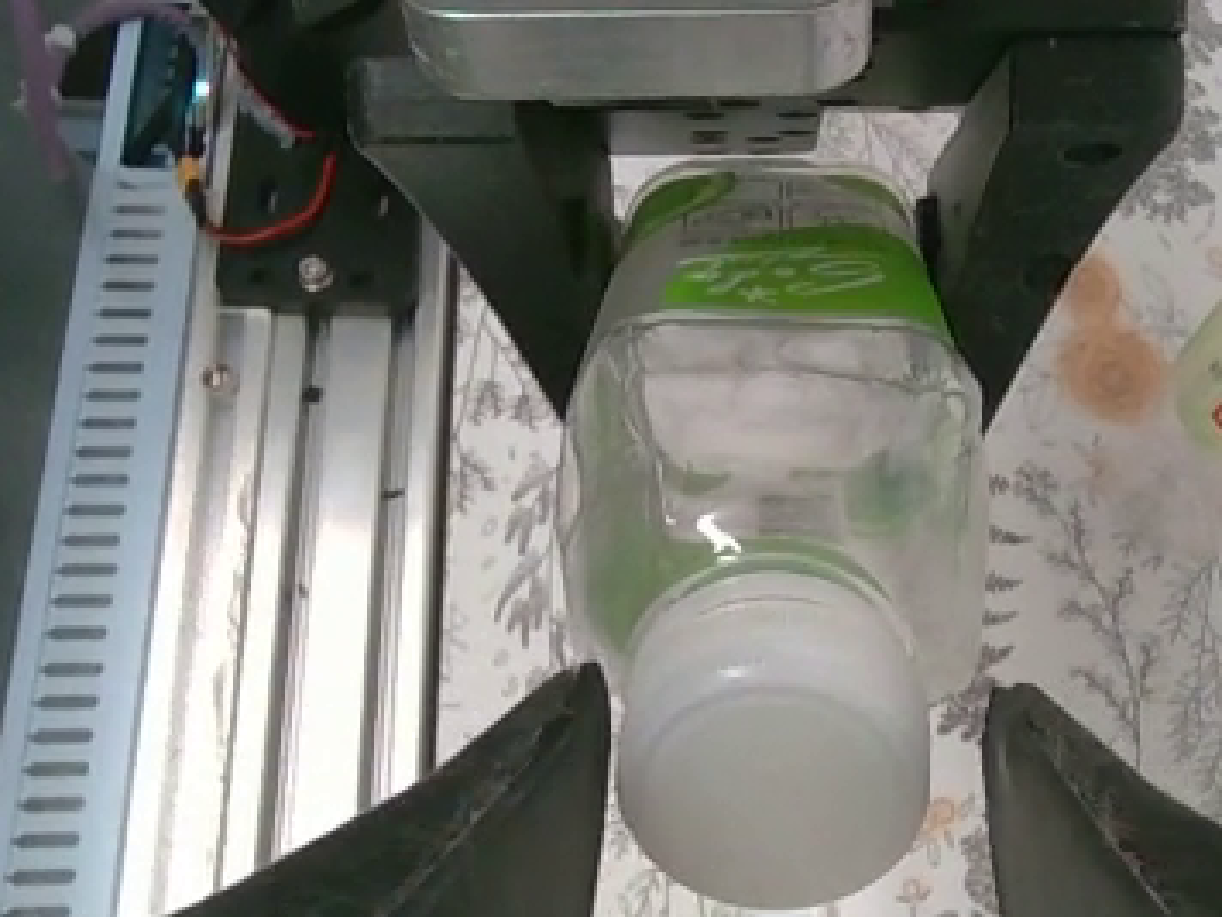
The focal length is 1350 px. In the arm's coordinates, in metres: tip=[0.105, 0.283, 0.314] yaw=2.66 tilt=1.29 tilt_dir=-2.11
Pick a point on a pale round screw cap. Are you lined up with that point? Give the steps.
Pale round screw cap: at (777, 781)
Spot straight below the gripper: (794, 710)
Gap right in the image ≈ -0.003 m
Gap up in the image ≈ -0.011 m
Image right, in the arm's axes = (cos(yaw), sin(yaw)) = (cos(2.66), sin(2.66)) = (-0.886, 0.463)
Image up, in the arm's axes = (-sin(yaw), cos(yaw)) = (-0.463, -0.886)
Move = gap right · image right + gap up · image up = -0.003 · (-0.886, 0.463) + (-0.011) · (-0.463, -0.886) = (0.008, 0.008) m
Goal = tip + move = (0.105, 0.283) + (0.008, 0.008) = (0.113, 0.291) m
Distance to move = √(0.008² + 0.008²) = 0.011 m
Lined up (within 0.02 m)? 0.011 < 0.02, so yes
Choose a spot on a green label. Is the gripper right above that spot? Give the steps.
Green label: at (798, 276)
Spot straight below the gripper: (794, 710)
Gap right in the image ≈ 0.003 m
Gap up in the image ≈ 0.068 m
Image right, in the arm's axes = (cos(yaw), sin(yaw)) = (cos(2.66), sin(2.66)) = (-0.886, 0.463)
Image up, in the arm's axes = (-sin(yaw), cos(yaw)) = (-0.463, -0.886)
Move = gap right · image right + gap up · image up = 0.003 · (-0.886, 0.463) + 0.068 · (-0.463, -0.886) = (-0.034, -0.059) m
Goal = tip + move = (0.105, 0.283) + (-0.034, -0.059) = (0.071, 0.224) m
Distance to move = √((-0.034)² + (-0.059)²) = 0.068 m
Lined up (within 0.02 m)? 0.068 ≥ 0.02, so no
